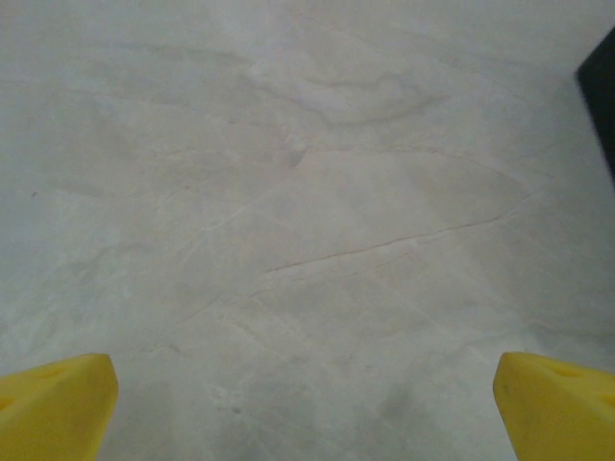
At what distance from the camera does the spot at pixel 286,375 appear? 123 mm or so.
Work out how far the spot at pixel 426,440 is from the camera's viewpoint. 118 mm from the camera.
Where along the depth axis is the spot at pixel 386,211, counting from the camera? It's 154 mm away.
